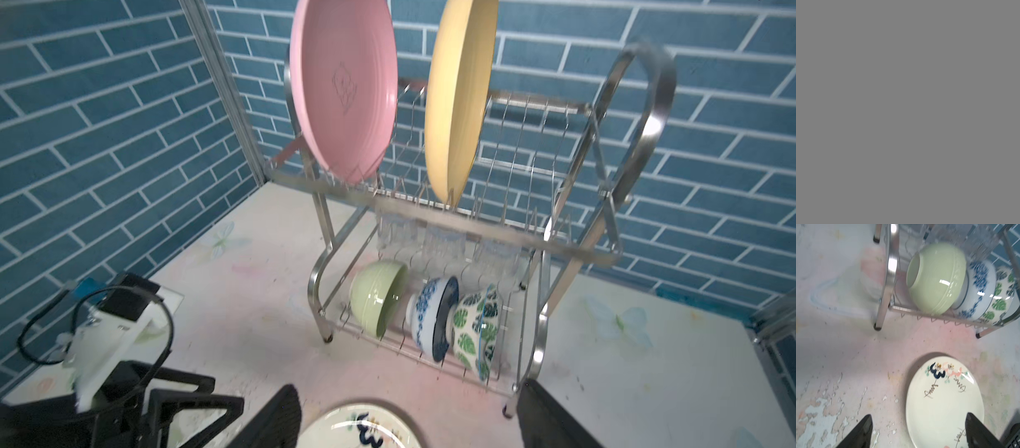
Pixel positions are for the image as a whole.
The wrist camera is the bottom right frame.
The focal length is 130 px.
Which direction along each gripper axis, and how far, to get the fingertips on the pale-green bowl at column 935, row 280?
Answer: right: 2.9 centimetres / up: 8.6 centimetres / forward: 15.0 centimetres
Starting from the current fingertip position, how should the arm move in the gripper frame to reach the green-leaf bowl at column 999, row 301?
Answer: right: 17.4 centimetres / up: 4.8 centimetres / forward: 20.9 centimetres
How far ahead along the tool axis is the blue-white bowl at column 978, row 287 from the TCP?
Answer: 18.7 centimetres
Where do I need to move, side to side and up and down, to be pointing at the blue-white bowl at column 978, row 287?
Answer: right: 11.3 centimetres / up: 7.4 centimetres
